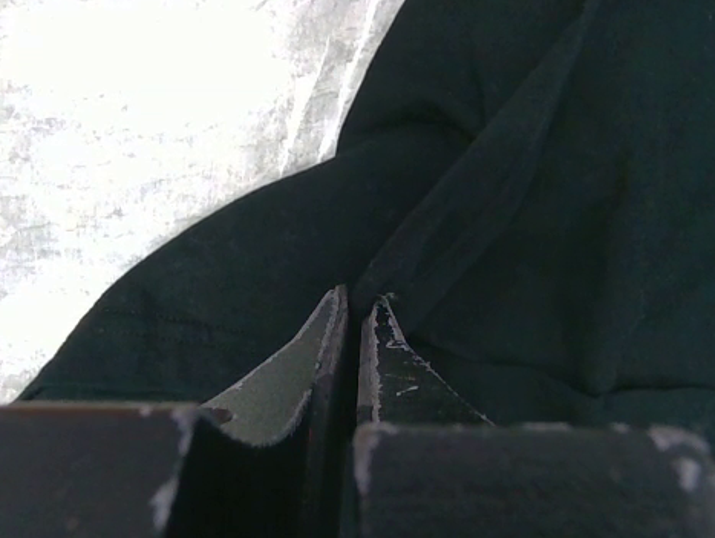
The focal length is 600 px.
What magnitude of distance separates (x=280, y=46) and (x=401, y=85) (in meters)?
0.043

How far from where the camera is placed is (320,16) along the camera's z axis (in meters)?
0.196

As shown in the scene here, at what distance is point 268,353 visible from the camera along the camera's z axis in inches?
8.33

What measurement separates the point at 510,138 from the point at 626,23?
0.208 feet

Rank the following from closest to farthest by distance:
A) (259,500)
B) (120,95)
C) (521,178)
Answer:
(259,500) → (120,95) → (521,178)

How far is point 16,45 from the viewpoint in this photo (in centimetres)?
18.7

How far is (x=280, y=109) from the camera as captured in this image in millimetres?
200

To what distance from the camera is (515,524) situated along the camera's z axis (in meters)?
0.030

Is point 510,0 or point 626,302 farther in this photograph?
point 626,302

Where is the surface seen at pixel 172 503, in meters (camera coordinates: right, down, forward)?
(-0.010, 0.013, 0.035)

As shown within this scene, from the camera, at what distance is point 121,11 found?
189 mm

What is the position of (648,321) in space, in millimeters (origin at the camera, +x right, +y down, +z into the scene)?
(114, 20, 230)

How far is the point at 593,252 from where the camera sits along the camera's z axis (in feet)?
0.729

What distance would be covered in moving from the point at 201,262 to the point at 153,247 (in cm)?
1.7

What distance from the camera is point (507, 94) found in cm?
20.6

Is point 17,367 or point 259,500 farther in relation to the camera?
point 17,367

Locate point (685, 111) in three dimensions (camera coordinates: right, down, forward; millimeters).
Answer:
(125, -60, 219)

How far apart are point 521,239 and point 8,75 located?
0.181 meters

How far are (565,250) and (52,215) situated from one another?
180 mm

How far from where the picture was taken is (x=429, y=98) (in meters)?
0.204

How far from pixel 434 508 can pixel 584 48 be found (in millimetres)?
217

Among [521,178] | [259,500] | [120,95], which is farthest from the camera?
[521,178]
